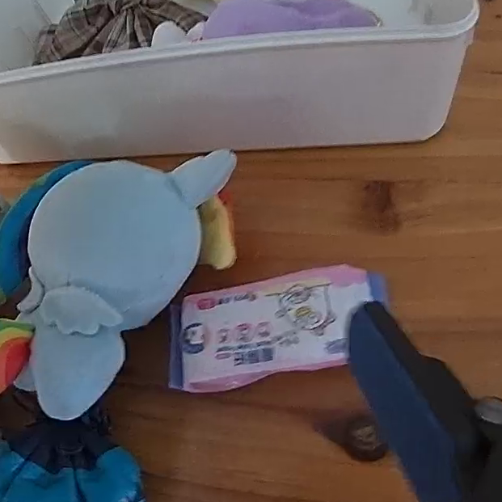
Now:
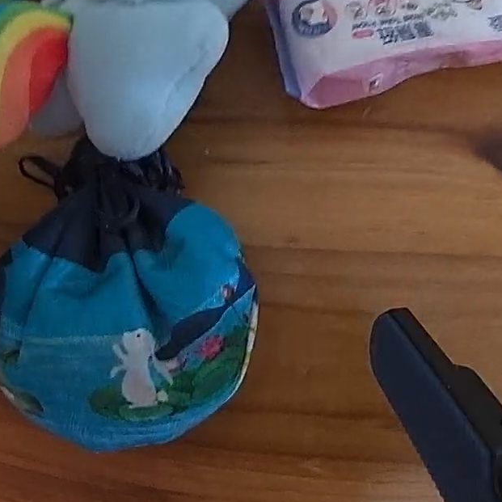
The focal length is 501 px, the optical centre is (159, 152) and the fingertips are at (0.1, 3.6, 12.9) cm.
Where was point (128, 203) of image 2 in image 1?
[77, 441]
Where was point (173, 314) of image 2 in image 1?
out of view
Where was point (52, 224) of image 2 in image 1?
[28, 441]
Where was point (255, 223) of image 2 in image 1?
[152, 459]
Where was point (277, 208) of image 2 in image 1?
[167, 452]
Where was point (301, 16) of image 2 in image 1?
[187, 336]
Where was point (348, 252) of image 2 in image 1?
[208, 486]
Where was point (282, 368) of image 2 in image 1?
out of view
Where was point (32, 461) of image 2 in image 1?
out of view
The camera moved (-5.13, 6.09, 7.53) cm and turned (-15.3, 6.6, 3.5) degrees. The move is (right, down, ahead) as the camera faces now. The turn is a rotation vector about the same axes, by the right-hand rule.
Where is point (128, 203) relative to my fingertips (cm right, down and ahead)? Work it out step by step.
Same point in image 1: (77, 441)
Lens distortion: too large to triangulate
Depth by eye ≈ 13.5 cm
Right of the camera = (x - centre x) · depth / focal length = (128 - 159) · 13.5 / 501 = -0.8 cm
Down from the camera = (y - centre y) · depth / focal length = (203 - 152) · 13.5 / 501 = 1.4 cm
From the fingertips = (right, down, depth) - fingertips = (-0.8, 1.4, 13.5) - (0.1, 3.6, 12.9) = (-0.9, -2.2, 0.6) cm
Between the fingers? no
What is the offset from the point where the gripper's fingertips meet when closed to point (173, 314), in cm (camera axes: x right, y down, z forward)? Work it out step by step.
Same point in image 1: out of view, so can't triangulate
Depth by eye ≈ 11.7 cm
Right of the camera = (x - centre x) · depth / focal length = (173 - 159) · 11.7 / 501 = 0.3 cm
Down from the camera = (y - centre y) · depth / focal length = (314 - 152) · 11.7 / 501 = 3.8 cm
From the fingertips = (right, down, depth) - fingertips = (0.3, 3.8, 11.7) - (0.1, 3.6, 12.9) = (0.2, 0.2, -1.2) cm
Between the fingers? yes
